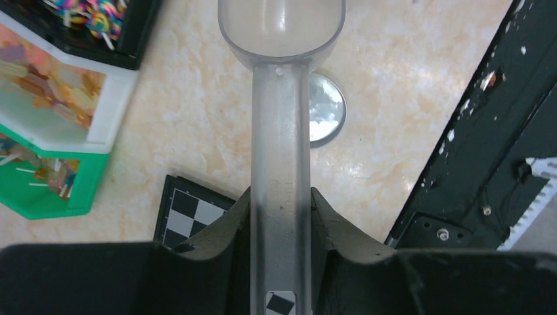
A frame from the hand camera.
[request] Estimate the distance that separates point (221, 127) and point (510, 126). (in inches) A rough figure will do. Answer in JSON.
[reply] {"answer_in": 12}
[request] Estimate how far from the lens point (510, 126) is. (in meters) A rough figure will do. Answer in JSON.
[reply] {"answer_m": 0.28}
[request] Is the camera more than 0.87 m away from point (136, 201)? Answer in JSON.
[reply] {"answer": false}
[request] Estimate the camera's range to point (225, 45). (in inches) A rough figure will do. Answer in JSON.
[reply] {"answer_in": 12}
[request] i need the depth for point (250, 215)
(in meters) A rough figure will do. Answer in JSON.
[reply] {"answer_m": 0.11}
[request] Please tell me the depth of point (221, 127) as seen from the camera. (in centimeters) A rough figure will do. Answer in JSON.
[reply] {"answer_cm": 35}
